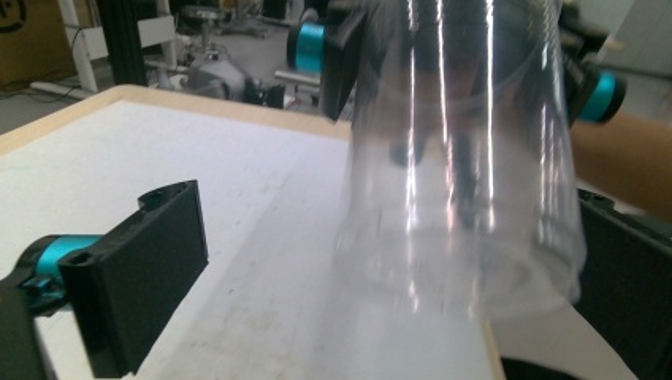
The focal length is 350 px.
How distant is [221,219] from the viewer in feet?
1.110

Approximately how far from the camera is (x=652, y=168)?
0.920 feet

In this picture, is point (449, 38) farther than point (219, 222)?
No

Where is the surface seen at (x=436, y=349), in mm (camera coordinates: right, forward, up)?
(74, 253, -118)

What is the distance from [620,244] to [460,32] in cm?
6.3

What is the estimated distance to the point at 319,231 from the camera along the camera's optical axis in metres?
0.344

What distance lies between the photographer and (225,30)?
3.853m

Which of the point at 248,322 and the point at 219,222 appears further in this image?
the point at 219,222

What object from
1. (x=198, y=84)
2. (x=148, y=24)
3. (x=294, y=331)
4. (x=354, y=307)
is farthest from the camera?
(x=148, y=24)

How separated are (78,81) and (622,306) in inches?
101.80

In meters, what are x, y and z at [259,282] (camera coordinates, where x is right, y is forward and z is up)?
(-0.063, 0.281, -0.076)

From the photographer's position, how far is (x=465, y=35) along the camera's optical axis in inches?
3.59

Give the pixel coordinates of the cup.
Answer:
(463, 159)

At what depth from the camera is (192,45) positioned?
2.831 m

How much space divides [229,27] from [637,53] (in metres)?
5.220

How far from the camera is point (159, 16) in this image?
2276 millimetres

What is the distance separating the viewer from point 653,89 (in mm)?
4218

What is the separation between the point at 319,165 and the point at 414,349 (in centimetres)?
26.3
